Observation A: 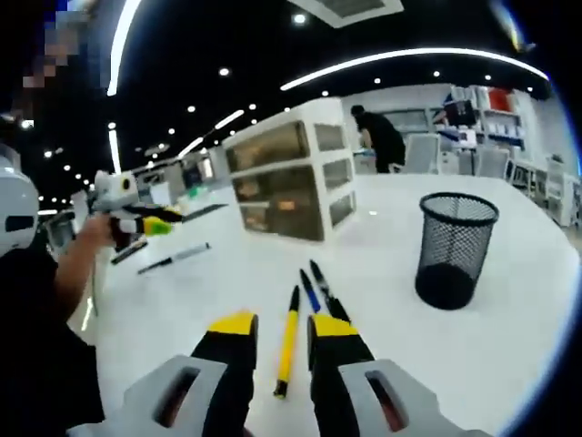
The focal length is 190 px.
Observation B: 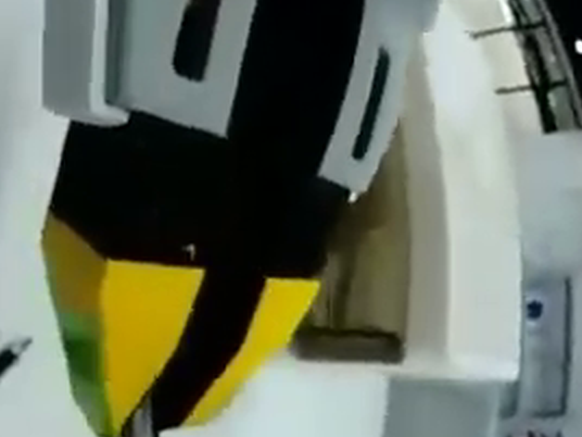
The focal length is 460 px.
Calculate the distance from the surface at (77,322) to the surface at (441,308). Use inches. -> 6.2
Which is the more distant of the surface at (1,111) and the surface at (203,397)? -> surface at (1,111)
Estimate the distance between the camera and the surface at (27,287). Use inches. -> 9.5
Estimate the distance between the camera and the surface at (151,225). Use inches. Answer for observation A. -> 9.4
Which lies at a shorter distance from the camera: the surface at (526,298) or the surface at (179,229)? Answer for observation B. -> surface at (179,229)
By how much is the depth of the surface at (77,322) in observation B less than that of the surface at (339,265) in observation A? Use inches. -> 7.4
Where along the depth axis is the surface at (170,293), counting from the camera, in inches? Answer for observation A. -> 10.5
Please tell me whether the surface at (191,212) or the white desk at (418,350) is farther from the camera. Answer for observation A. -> surface at (191,212)
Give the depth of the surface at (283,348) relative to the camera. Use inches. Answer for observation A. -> 5.6
